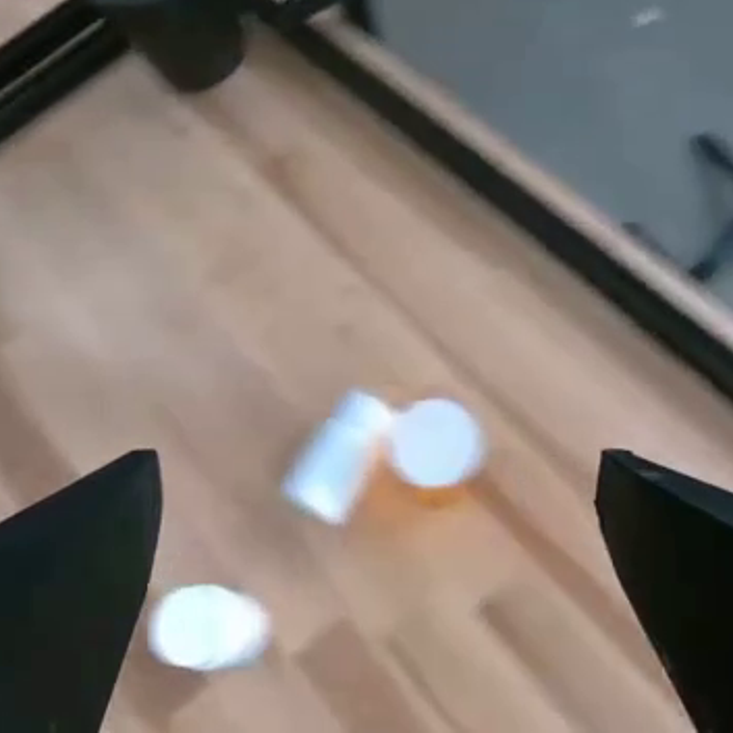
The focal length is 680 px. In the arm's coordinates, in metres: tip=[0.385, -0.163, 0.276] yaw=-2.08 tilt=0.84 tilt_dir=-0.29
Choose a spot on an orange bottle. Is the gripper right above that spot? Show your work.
Orange bottle: at (435, 443)
Going straight down, the gripper lands at: (470, 620)
Gap right in the picture: about -0.007 m
Gap up in the picture: about 0.076 m
Picture right, in the arm's axes = (cos(yaw), sin(yaw)) = (cos(-2.08), sin(-2.08)) = (-0.487, -0.873)
Picture up, in the arm's axes = (-sin(yaw), cos(yaw)) = (0.873, -0.487)
Move = gap right * picture right + gap up * picture up = -0.007 * (-0.487, -0.873) + 0.076 * (0.873, -0.487) = (0.070, -0.031) m
Target = tip + move = (0.385, -0.163) + (0.070, -0.031) = (0.455, -0.194) m
Length of the move = sqrt(0.070^2 + (-0.031)^2) = 0.077 m
Lined up (within 0.02 m)? 0.077 >= 0.02, so no
